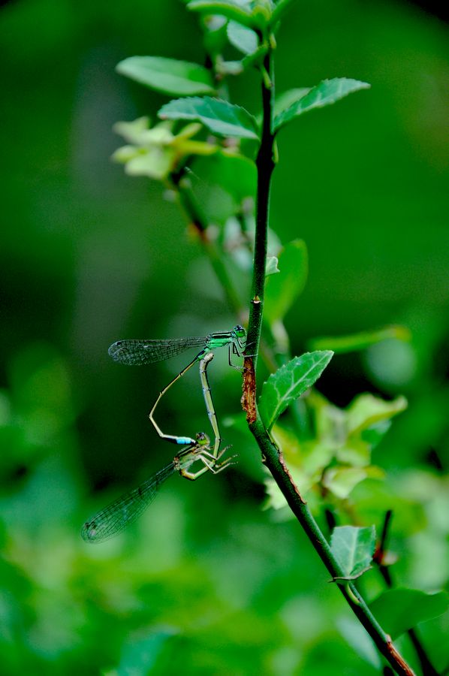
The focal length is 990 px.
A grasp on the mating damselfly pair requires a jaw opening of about one inch.
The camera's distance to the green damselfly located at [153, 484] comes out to six inches.
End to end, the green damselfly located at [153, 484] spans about one inch.
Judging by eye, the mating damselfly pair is six inches from the camera.
